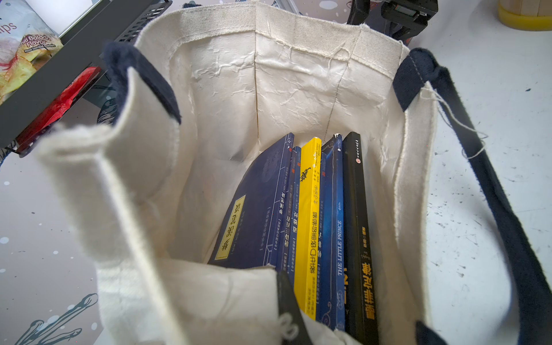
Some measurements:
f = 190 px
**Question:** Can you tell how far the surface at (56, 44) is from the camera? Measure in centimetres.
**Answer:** About 34.5 cm from the camera.

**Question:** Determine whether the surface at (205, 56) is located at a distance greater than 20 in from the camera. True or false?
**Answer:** False.

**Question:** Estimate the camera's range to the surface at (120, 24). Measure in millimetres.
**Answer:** I'd say 367 mm.

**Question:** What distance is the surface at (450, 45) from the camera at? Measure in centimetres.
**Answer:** Roughly 30.7 cm.

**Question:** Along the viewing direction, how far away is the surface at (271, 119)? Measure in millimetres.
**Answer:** Somewhere near 310 mm.

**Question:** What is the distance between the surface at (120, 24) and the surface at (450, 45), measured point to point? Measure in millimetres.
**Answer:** About 583 mm apart.

